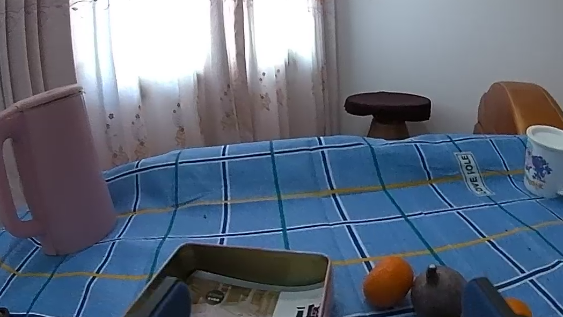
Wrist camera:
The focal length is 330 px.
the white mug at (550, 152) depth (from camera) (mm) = 411
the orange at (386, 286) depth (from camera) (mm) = 261
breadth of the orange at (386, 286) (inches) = 2
